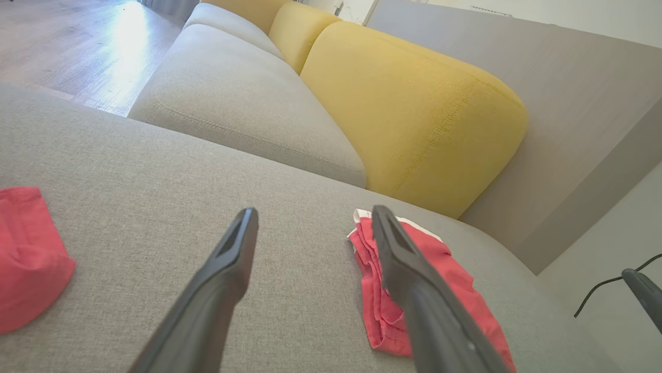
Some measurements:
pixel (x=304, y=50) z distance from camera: 161.2 cm
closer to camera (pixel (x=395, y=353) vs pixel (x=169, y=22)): Pixel (x=395, y=353)
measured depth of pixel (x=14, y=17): 120.8 cm
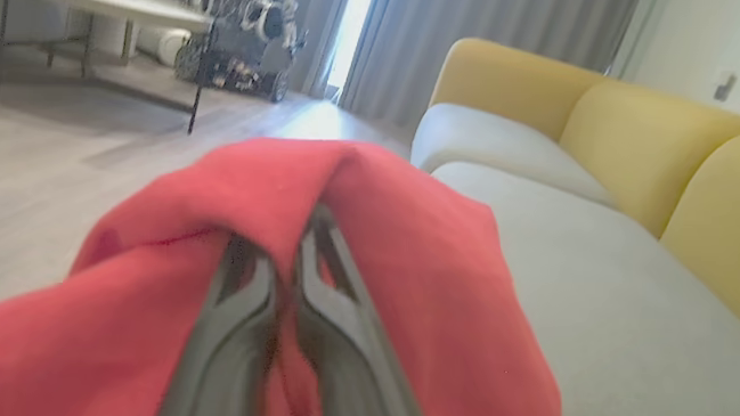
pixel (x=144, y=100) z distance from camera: 231.4 cm
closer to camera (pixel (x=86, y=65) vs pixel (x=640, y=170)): Pixel (x=640, y=170)
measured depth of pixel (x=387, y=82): 361.8 cm
